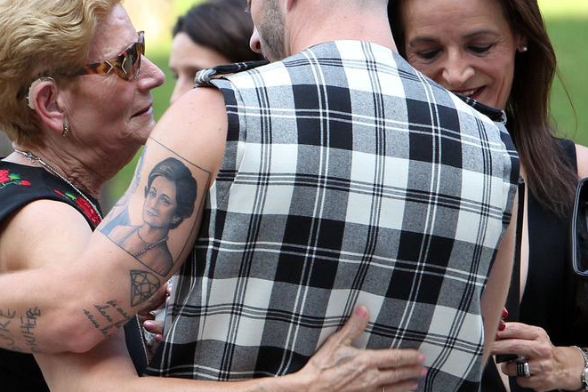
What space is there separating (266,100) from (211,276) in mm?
316

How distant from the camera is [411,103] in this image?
4717 mm

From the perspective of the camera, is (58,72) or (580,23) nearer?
(58,72)

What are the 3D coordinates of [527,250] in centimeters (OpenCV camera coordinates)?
(54, 13, 610)

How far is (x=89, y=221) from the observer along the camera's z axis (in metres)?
5.20

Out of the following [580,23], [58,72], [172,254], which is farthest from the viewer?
[580,23]

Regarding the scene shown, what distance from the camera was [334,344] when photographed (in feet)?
15.3

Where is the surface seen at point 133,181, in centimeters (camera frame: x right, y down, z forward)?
(-28, -2, 463)

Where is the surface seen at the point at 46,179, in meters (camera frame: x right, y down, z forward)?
(-0.49, -0.03, 5.23)

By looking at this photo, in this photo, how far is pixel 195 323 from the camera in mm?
4600

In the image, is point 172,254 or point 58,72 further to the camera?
point 58,72

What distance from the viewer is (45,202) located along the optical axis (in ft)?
16.4

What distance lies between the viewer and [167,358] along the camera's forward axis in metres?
4.69

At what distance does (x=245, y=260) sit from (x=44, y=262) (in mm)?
445

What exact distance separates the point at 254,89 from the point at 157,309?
0.74m

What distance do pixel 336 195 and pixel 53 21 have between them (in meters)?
0.97

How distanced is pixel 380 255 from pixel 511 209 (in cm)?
41

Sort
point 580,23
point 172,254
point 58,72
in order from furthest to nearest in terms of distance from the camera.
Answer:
point 580,23, point 58,72, point 172,254

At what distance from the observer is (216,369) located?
15.3 feet

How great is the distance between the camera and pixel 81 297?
4529 mm

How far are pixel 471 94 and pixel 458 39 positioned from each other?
156 millimetres

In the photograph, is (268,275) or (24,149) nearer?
(268,275)

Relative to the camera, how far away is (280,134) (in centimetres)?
450
